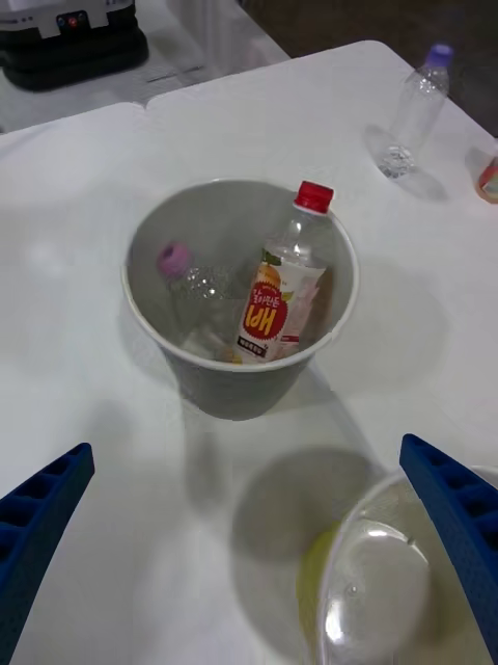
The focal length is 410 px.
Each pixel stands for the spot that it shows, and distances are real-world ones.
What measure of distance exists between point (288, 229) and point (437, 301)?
359mm

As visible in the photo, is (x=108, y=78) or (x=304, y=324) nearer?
(x=304, y=324)

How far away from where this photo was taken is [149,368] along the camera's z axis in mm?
547

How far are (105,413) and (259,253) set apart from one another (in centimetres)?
27.7

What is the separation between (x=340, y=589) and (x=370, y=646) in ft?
0.18

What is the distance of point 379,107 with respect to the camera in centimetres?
84.3

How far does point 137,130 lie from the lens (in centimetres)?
76.6

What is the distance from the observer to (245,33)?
2210mm

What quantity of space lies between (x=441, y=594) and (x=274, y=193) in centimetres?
45.9

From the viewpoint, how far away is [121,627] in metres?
0.41

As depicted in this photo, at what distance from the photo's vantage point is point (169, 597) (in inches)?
16.81

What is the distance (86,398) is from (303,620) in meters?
0.35

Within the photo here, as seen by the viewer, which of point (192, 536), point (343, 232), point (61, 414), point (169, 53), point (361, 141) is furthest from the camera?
point (169, 53)

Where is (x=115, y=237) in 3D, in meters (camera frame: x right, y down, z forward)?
(-0.205, -0.156, 0.646)

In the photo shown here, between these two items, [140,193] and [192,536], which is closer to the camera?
[192,536]

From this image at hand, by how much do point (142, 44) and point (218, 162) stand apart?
1835 millimetres

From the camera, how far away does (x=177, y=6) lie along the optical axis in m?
2.38

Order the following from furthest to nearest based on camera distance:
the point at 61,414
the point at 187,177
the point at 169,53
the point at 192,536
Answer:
the point at 169,53 → the point at 187,177 → the point at 61,414 → the point at 192,536

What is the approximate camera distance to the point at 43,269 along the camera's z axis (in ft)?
1.99

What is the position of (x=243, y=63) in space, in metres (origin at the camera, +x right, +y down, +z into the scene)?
(-0.008, -1.458, 2.166)

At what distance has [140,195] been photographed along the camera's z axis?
27.19 inches

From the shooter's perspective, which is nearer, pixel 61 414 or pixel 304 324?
pixel 304 324

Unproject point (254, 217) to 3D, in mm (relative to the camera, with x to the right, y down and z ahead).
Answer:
(10, -124, 431)
